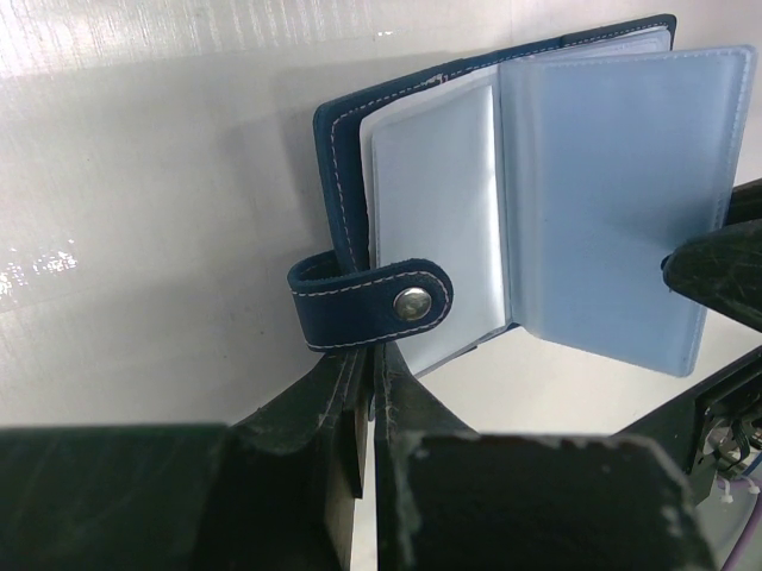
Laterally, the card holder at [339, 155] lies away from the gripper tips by 0.7 cm to the left.
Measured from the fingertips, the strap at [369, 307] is 3.0 cm away.
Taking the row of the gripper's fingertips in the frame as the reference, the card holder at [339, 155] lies above it.
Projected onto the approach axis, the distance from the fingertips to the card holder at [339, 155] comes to 2.4 cm.
